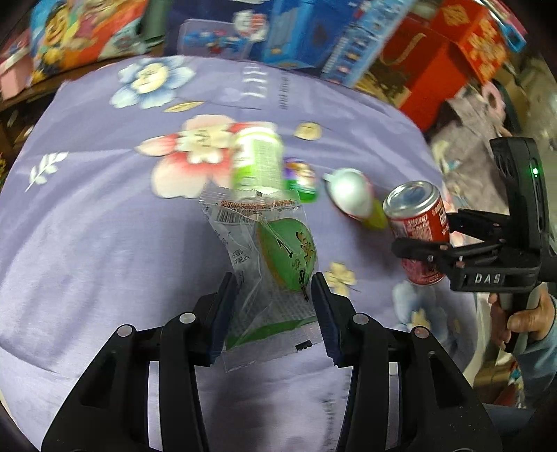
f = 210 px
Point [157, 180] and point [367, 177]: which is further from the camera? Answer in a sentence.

Point [367, 177] sits farther back.

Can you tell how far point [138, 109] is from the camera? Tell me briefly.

Around 0.239 m.

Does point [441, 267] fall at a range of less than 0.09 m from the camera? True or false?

False

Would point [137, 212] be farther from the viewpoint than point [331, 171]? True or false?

False

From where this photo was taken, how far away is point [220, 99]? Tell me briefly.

Close to 0.287 m.

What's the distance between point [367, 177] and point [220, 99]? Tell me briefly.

Just about 0.267 m.

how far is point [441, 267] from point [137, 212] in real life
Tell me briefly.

~0.266 m

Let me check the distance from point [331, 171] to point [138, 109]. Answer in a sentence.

They're about 0.306 m apart.

